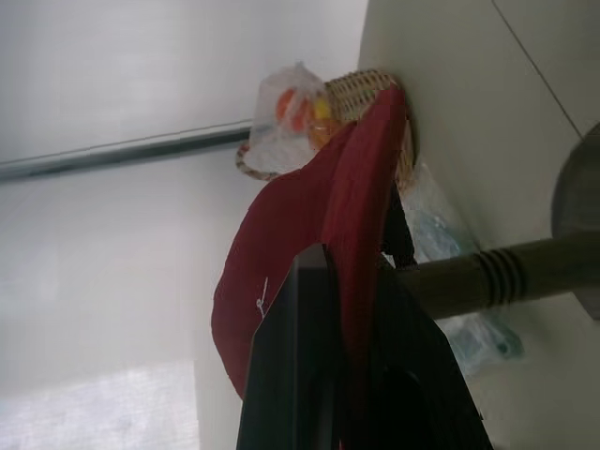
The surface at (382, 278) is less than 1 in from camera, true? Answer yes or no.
No.
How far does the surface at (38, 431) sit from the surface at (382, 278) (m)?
Around 0.917 m.
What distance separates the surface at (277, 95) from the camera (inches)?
Around 23.7 in.
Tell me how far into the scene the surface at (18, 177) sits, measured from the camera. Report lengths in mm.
Around 856 mm.
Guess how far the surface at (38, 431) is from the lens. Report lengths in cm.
Around 71.6 cm.
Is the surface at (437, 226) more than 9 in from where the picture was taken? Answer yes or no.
Yes.
